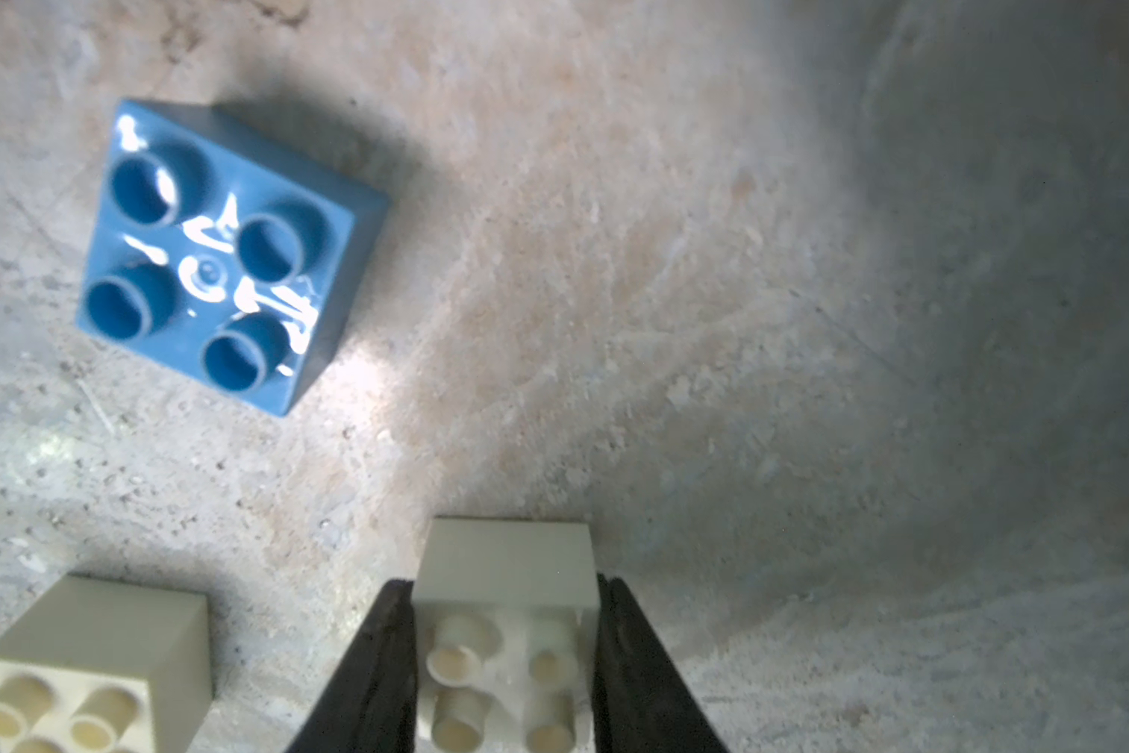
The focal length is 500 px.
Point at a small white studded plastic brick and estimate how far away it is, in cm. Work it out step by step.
Pixel: (506, 586)
Edges: (417, 635), (595, 642)
Apparent span = sqrt((595 - 417)**2 + (642 - 635)**2) = 178 px
True span ~ 2.9 cm
Depth = focal length * true span / apparent span = 500 * 2.9 / 178 = 8.1 cm
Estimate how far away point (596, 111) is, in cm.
7.6
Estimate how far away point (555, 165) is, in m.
0.079
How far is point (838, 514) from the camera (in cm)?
10.1
